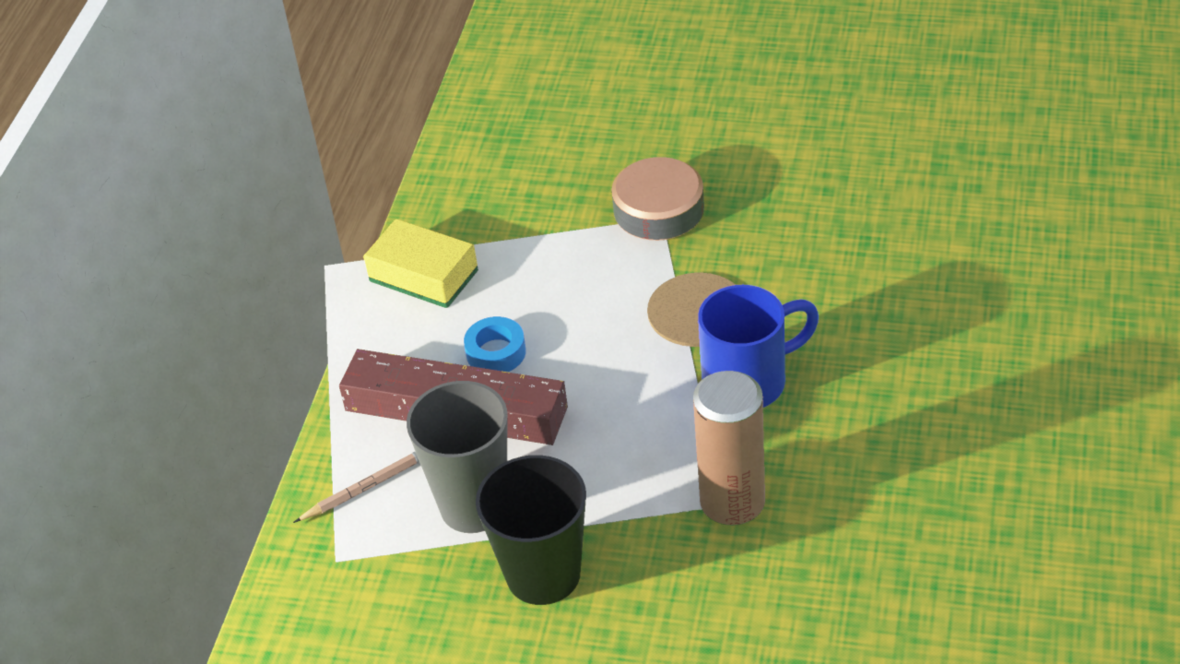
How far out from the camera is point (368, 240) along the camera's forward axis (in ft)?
9.67

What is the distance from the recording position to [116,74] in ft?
6.55

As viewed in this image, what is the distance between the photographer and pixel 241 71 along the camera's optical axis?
7.591 feet

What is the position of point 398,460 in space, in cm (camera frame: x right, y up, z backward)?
(-16.0, -10.8, -165.6)

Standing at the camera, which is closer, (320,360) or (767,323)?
(767,323)

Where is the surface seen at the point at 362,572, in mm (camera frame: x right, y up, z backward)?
(-183, -193, -1591)

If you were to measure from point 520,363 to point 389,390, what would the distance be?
125mm

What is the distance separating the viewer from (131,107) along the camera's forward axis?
203.6 cm

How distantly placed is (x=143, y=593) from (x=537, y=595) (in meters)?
0.79

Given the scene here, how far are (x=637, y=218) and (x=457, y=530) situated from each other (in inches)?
14.40

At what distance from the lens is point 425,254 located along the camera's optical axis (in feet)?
5.88

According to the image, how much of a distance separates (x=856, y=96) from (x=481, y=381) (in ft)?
1.73

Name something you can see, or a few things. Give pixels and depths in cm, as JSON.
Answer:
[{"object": "pencil", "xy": [360, 486], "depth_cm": 164.1}]

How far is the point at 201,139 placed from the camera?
2219mm

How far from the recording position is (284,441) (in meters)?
2.58

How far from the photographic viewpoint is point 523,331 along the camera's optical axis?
5.696 feet

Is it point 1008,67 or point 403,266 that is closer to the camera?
point 403,266

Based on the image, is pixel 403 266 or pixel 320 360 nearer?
pixel 403 266
